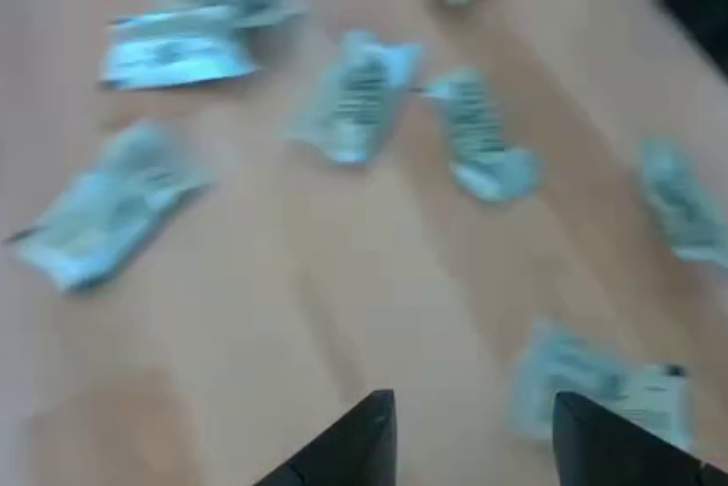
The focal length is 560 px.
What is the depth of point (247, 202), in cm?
18.8
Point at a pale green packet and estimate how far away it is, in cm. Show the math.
Location: (496, 167)
Edge pixels: (437, 79), (516, 197)
Span in pixels = sqrt((516 - 437)**2 + (197 - 79)**2) = 142 px
True span ~ 5.2 cm
Distance = focal length * true span / span in pixels = 560 * 5.2 / 142 = 20.5 cm
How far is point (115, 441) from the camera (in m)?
0.156
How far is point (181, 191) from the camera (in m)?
0.185
